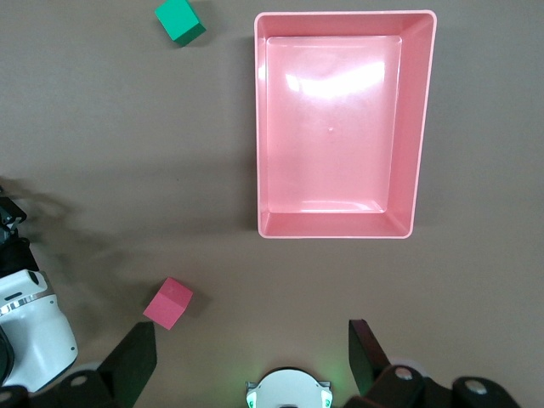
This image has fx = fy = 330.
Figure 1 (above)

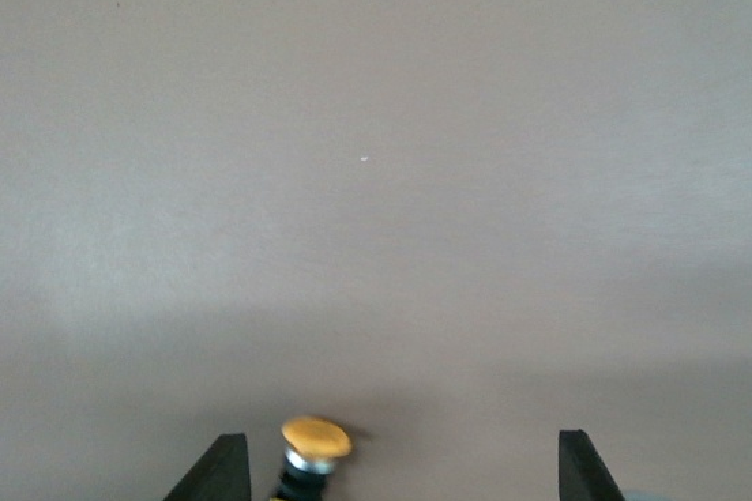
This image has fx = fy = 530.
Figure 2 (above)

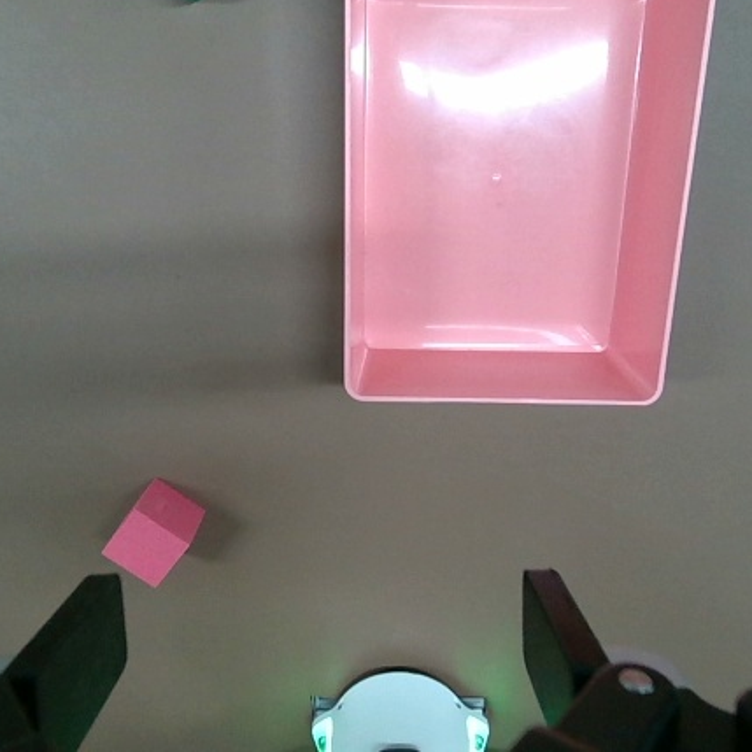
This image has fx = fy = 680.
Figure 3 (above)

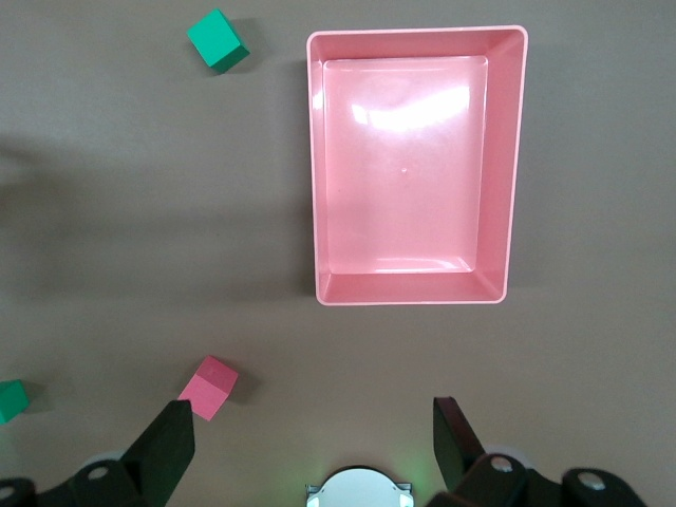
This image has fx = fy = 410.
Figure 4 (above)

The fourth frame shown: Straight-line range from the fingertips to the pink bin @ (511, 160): forty-two centimetres.
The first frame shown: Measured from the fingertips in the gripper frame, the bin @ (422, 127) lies twenty-three centimetres right, fourteen centimetres up and thirty-two centimetres forward.
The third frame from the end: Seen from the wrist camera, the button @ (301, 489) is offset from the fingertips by seven centimetres left.
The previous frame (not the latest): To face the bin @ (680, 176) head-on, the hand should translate twenty-four centimetres right and thirteen centimetres up.
